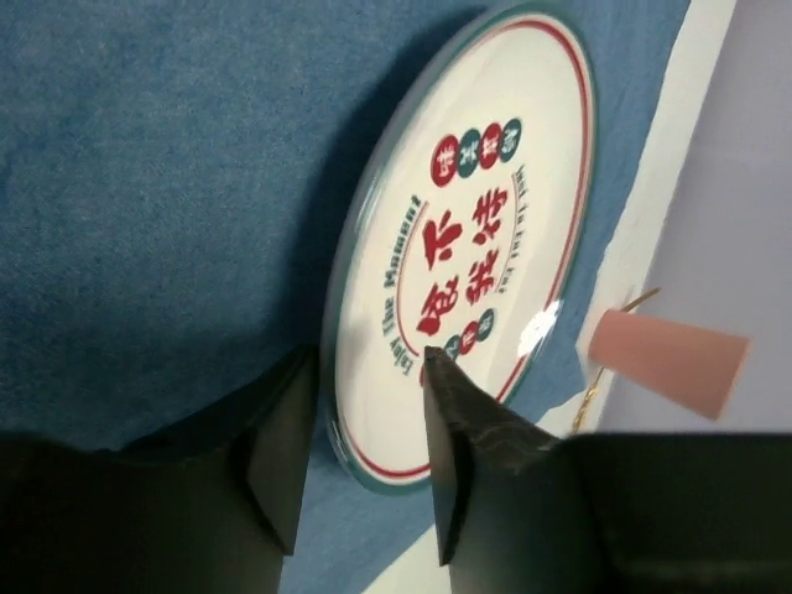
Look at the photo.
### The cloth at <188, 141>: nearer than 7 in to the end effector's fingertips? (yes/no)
yes

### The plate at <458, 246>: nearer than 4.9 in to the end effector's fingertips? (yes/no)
yes

